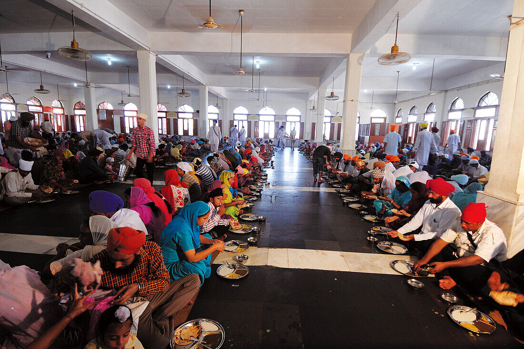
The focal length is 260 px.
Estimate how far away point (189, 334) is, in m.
1.727
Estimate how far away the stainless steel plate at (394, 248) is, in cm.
310.5
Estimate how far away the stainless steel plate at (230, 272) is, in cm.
250.8
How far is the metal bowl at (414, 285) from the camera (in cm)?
236.5
